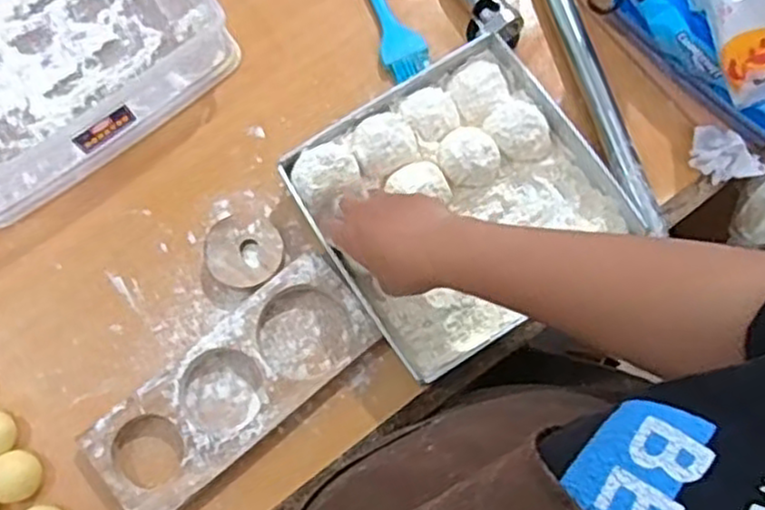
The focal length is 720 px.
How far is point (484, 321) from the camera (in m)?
0.588
